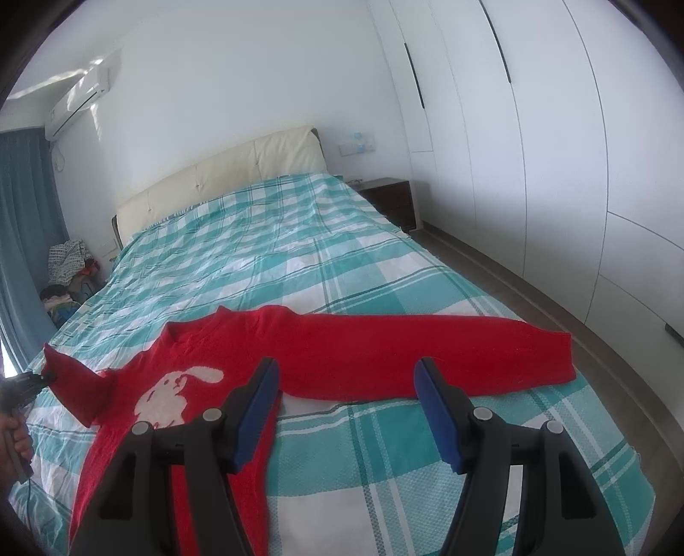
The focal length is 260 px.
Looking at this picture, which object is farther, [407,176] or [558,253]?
[407,176]

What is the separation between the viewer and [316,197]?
1.235 meters

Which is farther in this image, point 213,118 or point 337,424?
point 213,118

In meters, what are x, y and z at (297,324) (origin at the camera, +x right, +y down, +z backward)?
(-0.068, 0.042, -0.371)

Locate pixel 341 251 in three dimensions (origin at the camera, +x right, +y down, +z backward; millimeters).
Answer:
(-9, -95, -572)

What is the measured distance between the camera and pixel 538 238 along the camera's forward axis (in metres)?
0.839

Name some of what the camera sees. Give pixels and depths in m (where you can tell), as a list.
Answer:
- red sweater (240, 364): 0.337 m
- cream padded headboard (222, 180): 1.443 m
- teal curtain (21, 223)
- dark nightstand (389, 197): 1.544 m
- teal-and-white checked bedspread (299, 256): 0.631 m

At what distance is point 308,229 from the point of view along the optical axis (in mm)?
850

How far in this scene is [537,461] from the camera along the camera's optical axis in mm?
56

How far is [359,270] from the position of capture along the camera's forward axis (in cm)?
46.1

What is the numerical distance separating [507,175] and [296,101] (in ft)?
4.772

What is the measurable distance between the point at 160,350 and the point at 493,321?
54.7cm

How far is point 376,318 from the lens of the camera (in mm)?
336

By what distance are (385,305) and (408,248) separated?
0.179 m

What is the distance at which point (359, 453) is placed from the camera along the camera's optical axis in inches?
8.10

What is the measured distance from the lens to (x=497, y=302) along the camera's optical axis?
0.304m

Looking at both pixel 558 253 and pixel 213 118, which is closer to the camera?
pixel 558 253

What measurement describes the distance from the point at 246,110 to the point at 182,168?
0.623m
